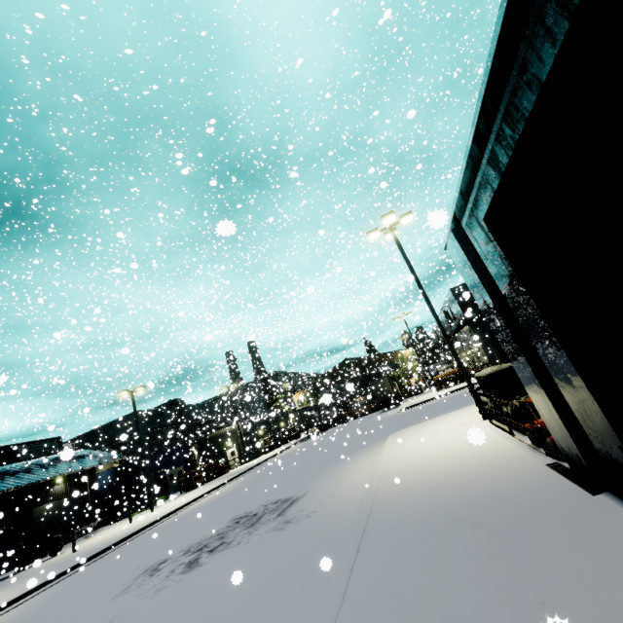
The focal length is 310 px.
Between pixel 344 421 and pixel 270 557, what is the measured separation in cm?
5177

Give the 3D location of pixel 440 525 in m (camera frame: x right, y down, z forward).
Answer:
(2.26, 3.75, 5.46)

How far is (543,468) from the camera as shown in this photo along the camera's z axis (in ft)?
20.1

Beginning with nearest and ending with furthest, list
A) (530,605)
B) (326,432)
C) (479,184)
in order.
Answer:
(530,605) → (479,184) → (326,432)

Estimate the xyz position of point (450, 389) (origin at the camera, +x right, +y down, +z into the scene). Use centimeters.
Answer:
(1479, 836, 3322)

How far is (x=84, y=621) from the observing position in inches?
317

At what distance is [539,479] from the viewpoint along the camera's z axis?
575 cm

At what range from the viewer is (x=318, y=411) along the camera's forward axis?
47.8 meters

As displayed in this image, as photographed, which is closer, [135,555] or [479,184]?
[479,184]

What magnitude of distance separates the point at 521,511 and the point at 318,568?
12.8 ft

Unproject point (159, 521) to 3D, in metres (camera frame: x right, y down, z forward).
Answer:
(-9.58, 13.20, 19.59)

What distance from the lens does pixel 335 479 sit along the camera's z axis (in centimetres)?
1330

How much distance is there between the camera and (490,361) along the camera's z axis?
36344 millimetres

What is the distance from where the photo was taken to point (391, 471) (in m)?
10.1

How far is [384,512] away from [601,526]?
4086mm

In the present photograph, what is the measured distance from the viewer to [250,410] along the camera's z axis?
7931cm

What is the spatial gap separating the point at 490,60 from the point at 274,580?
351 inches

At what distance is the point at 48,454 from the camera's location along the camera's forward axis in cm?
3588

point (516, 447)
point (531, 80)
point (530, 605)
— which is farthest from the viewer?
point (516, 447)

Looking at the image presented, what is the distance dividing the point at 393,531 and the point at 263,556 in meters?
3.96

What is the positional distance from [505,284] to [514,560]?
3978 mm

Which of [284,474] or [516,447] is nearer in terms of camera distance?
[516,447]

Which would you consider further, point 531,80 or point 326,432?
point 326,432
